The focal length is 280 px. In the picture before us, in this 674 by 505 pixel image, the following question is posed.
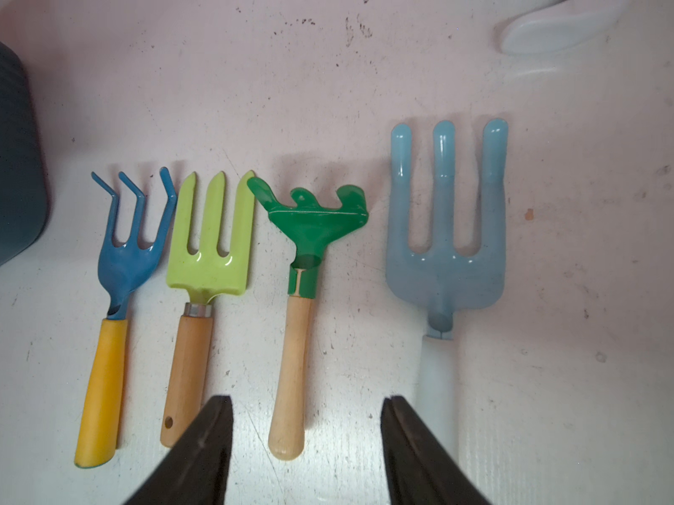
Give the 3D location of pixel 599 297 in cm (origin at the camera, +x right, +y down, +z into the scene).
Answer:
(14.1, 2.3, 16.5)

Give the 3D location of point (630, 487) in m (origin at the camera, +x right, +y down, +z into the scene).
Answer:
(0.146, 0.109, 0.154)

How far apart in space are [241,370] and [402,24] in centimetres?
25.8

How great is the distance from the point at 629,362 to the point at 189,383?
10.06 inches

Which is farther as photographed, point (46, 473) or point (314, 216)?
point (46, 473)

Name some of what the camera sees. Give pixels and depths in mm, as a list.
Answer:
- pale blue fork (446, 227): 178 mm

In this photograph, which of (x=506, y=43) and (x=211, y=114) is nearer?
(x=506, y=43)

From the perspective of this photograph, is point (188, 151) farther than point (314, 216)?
Yes

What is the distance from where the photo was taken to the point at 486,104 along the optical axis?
0.19 meters

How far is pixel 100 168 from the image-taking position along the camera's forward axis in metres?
0.25

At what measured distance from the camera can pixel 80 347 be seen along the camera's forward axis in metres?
0.23

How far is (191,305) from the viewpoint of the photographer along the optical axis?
0.19 meters

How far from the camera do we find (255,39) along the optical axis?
0.752 feet

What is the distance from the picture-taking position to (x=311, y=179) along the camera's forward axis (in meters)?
0.20

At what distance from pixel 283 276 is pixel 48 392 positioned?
24.3 cm

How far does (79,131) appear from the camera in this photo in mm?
259

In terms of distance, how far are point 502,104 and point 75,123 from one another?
374 mm

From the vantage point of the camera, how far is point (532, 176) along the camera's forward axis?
0.584 ft
